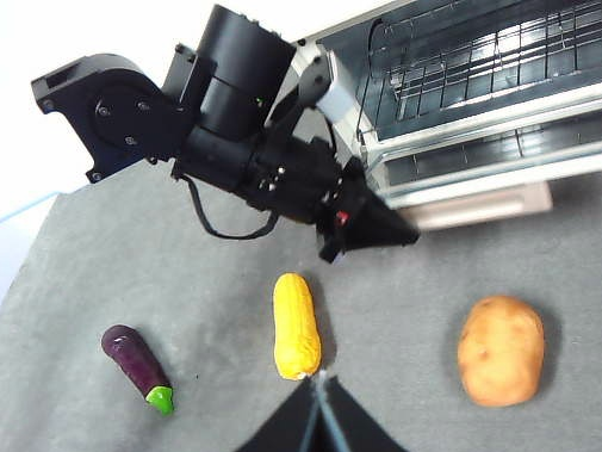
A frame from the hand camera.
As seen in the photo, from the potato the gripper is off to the left.
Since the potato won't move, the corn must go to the right in the image to meet it.
